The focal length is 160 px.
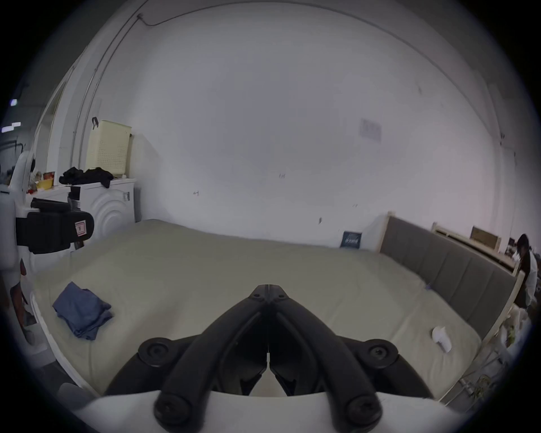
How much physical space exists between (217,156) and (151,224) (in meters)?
0.73

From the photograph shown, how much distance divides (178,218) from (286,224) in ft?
2.90

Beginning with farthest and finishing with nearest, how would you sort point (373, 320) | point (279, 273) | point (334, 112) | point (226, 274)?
1. point (334, 112)
2. point (279, 273)
3. point (226, 274)
4. point (373, 320)

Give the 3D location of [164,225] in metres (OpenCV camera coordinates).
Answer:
(-0.825, 0.067, 1.067)

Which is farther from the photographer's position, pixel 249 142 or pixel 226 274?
pixel 249 142

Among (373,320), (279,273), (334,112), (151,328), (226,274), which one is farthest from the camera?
(334,112)

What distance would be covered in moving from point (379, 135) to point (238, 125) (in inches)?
45.04

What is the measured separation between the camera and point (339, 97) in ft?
3.19

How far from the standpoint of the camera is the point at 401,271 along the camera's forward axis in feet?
2.51

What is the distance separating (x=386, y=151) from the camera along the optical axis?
3.433ft

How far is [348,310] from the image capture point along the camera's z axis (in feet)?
1.62

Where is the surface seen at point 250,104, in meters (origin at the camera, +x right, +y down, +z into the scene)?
(-0.150, -0.845, 1.011)

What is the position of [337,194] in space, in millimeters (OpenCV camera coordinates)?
(503, -171, 1138)

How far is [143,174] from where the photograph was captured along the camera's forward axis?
1133mm

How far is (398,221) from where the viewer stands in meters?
0.96

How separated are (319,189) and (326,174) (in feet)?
0.41

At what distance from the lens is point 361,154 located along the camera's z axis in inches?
41.98

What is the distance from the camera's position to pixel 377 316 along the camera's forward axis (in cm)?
44.2

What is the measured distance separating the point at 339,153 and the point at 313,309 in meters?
1.05

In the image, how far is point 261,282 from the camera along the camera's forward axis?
25.05 inches

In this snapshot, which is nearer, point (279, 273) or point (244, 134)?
point (279, 273)

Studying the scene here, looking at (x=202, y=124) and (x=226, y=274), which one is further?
(x=202, y=124)

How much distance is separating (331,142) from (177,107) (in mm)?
1304
